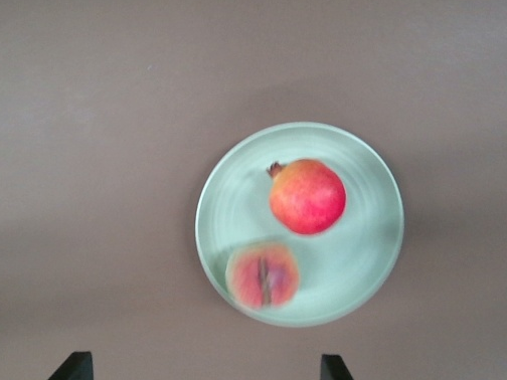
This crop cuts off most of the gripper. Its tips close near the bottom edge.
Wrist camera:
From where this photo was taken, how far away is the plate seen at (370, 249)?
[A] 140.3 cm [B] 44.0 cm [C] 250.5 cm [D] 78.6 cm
[B] 44.0 cm
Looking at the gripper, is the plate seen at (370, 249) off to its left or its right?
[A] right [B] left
[A] right
